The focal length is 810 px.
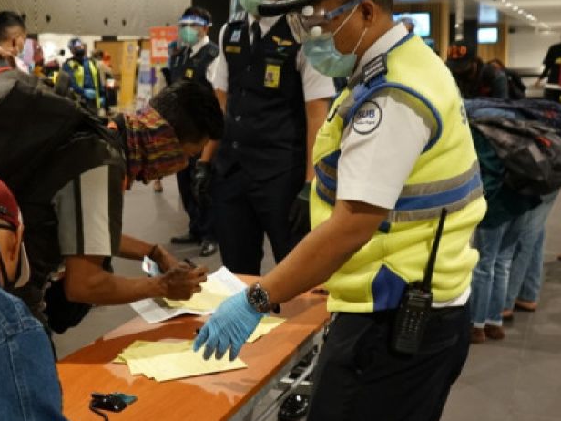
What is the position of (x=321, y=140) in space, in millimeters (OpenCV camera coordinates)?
(91, -157, 1839)

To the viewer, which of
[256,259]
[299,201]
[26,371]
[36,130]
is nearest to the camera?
[26,371]

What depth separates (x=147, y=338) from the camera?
2.13 metres

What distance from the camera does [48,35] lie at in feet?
57.8

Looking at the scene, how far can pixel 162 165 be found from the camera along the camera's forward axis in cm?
204

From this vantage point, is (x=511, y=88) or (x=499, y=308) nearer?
(x=499, y=308)

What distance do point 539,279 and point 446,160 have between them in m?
3.46

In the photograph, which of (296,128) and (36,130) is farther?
(296,128)

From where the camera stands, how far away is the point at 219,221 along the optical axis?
342 cm

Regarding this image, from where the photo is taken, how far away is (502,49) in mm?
35108

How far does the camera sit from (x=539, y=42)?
3926 cm

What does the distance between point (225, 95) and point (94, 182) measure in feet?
6.66

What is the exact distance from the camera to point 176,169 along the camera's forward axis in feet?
6.85

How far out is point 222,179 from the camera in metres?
3.38

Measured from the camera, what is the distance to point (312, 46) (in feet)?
6.25

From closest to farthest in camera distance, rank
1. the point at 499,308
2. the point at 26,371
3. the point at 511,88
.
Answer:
the point at 26,371 → the point at 499,308 → the point at 511,88

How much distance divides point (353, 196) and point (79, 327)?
10.3 feet

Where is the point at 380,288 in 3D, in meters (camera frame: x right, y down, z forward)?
(0.20, 0.16, 1.73)

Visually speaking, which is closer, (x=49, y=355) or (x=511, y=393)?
(x=49, y=355)

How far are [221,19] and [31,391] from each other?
36.4 ft

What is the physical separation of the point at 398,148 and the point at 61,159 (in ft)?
2.34

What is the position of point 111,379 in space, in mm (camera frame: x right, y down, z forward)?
(-386, 386, 1854)

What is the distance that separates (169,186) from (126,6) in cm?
1288
